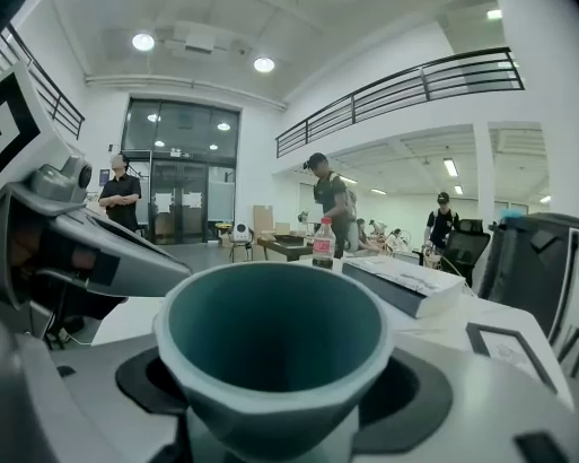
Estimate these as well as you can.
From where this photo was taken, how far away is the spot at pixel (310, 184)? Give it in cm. The camera is 671.2 cm from the spot at pixel (310, 184).
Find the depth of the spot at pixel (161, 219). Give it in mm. Depth: 4200 mm.
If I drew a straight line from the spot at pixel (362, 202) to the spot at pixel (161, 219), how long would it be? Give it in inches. Roughly 282.8 in.
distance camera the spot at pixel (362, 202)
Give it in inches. Depth: 263.9 in.
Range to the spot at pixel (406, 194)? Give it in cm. 535.0 cm from the camera.
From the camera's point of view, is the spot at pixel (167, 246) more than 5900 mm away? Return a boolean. false
